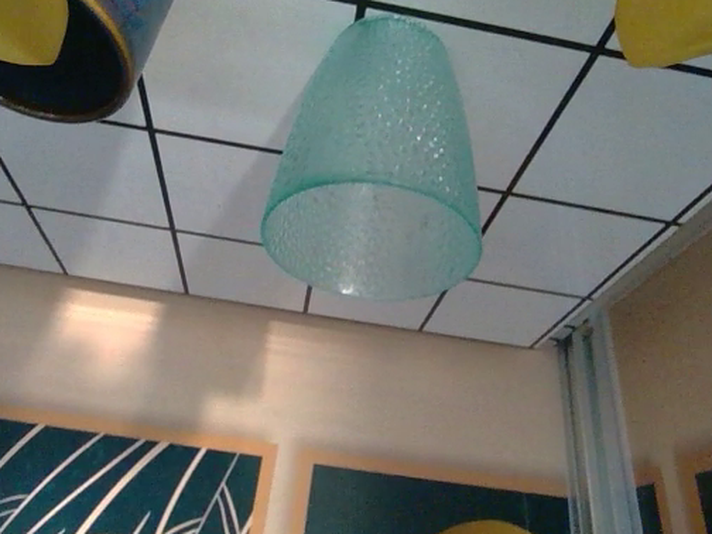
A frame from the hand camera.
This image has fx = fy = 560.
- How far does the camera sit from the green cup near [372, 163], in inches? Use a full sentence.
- By my estimate, the green cup near [372, 163] is 6.6 in from the camera.
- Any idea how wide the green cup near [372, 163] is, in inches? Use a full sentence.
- Width-wise, the green cup near [372, 163] comes in at 2.6 in.
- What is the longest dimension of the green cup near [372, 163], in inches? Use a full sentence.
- Judging from the image, the green cup near [372, 163] is about 4.4 in long.
